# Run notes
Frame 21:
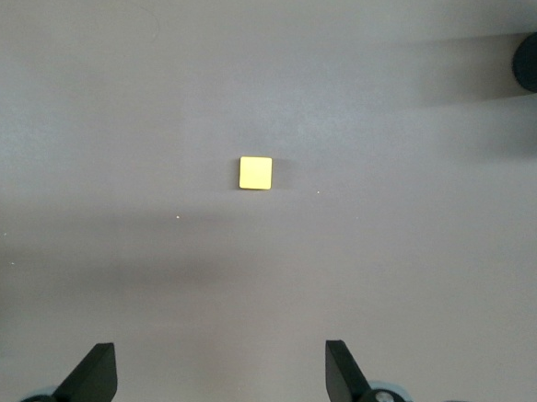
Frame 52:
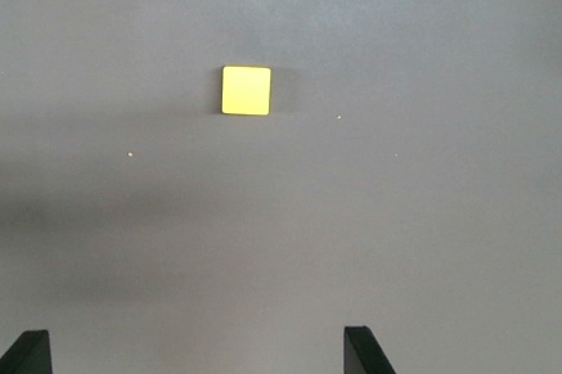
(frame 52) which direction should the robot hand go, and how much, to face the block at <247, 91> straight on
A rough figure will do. 3 cm to the right; 8 cm up.
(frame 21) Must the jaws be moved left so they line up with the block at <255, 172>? No.
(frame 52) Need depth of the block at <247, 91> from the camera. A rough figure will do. Roughly 52 cm.
